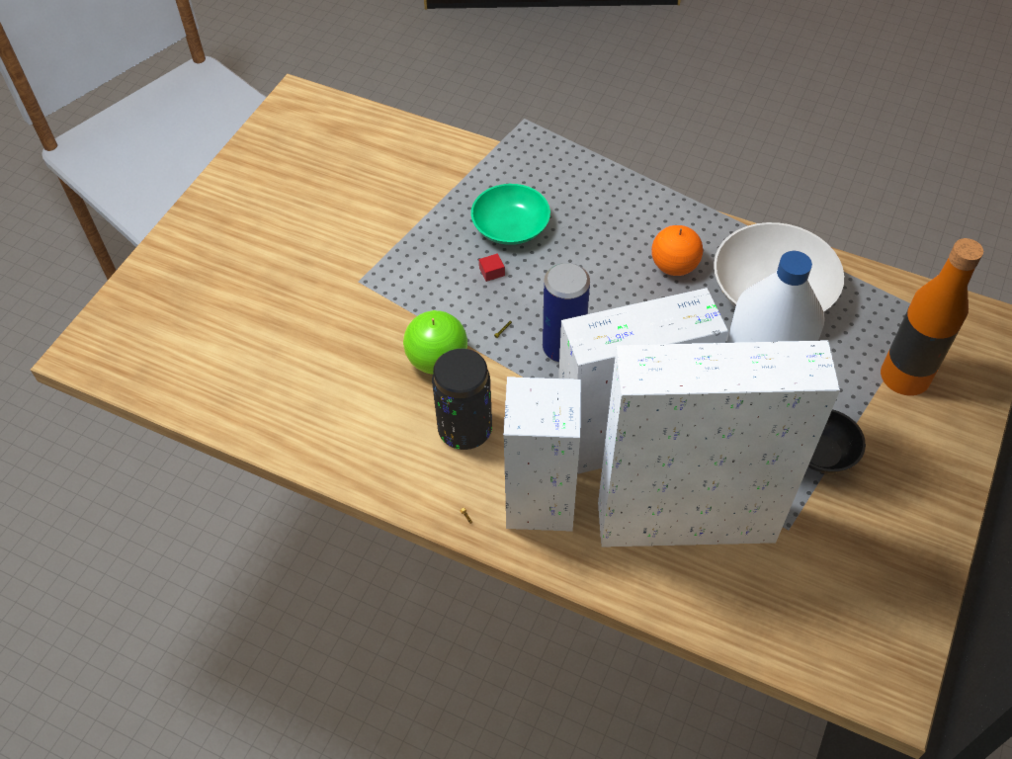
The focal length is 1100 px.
Depth to the block at pixel 491,267, please. Reply in plain English. The depth at the block at pixel 491,267 is 142 centimetres.
How far does the box at pixel 711,440 lie from the point of view of this shot? Reply in plain English. The box at pixel 711,440 appears at a camera distance of 103 centimetres.
Could you estimate how much farther the spot at pixel 817,230 is from the camera than the jar at pixel 463,398? Reply in plain English. Along the optical axis, the spot at pixel 817,230 is offset behind the jar at pixel 463,398 by 154 centimetres.
Is the spot at pixel 747,210 more than 100 centimetres from where the picture was taken? Yes.
